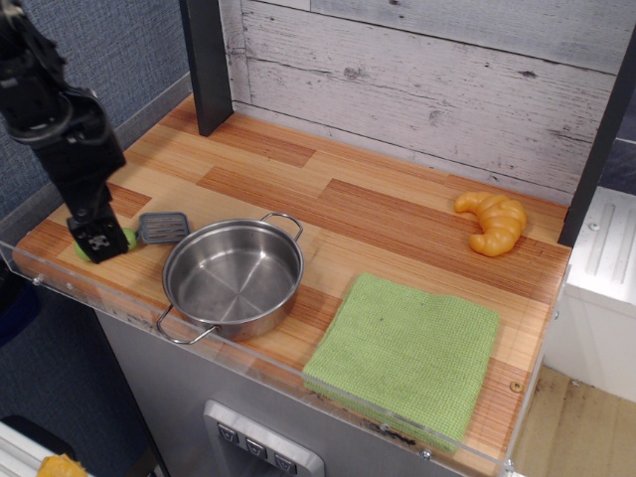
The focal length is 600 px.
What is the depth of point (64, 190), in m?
0.386
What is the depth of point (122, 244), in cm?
41.9
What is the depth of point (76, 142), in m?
0.371
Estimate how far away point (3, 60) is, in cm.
34.0
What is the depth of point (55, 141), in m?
0.364
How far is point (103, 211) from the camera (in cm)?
39.1
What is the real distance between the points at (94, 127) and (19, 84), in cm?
4.9
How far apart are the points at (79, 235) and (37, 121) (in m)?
0.077
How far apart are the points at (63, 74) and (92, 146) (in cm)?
4.6
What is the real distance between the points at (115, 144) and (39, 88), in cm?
6.0
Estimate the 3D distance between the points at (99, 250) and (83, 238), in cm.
2.9
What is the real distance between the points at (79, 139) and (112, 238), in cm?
7.7
